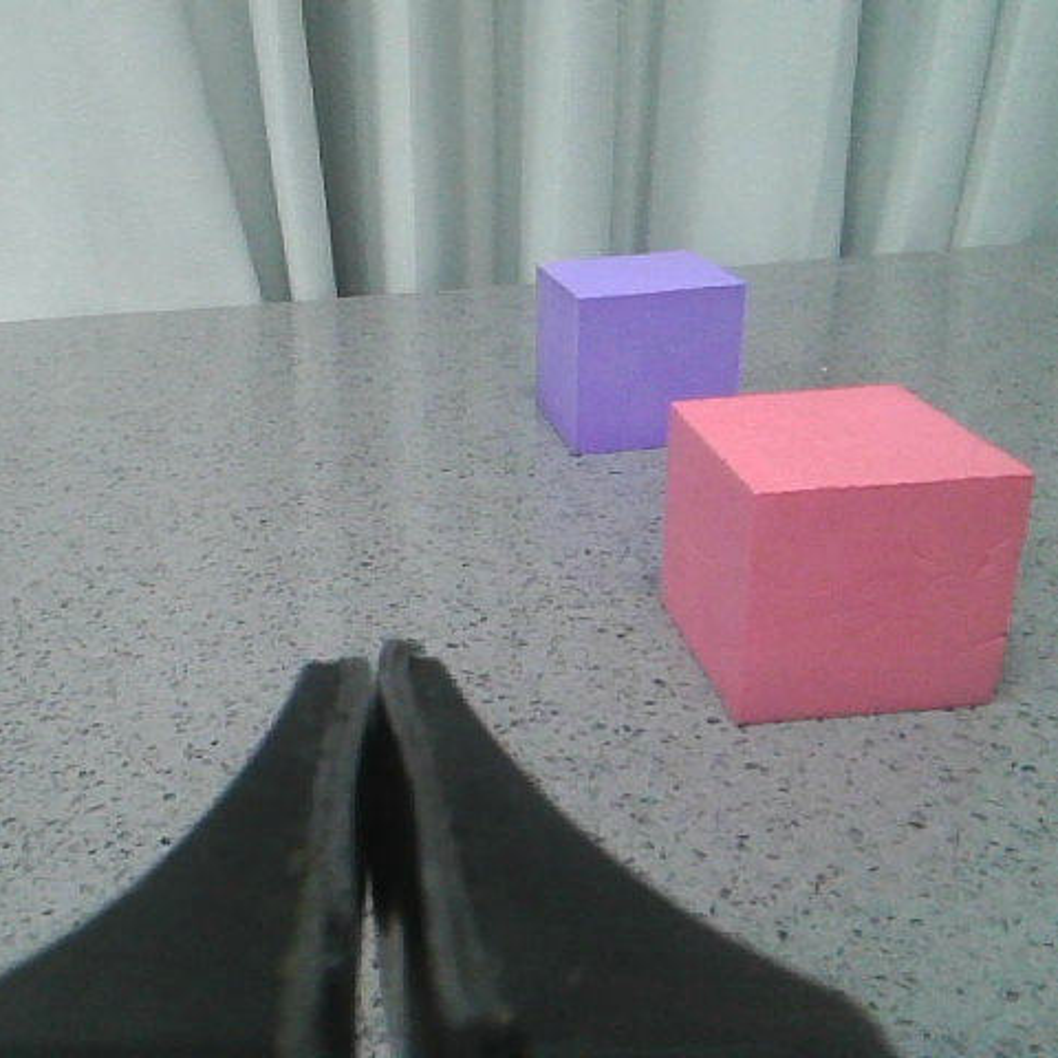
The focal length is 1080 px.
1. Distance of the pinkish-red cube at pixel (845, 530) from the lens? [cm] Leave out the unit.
23.1
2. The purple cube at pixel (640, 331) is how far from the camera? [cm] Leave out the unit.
38.4
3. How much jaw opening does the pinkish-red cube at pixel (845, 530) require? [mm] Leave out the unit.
84
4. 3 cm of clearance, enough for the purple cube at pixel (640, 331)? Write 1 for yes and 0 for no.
0
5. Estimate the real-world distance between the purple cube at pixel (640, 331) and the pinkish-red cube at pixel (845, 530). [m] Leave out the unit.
0.166
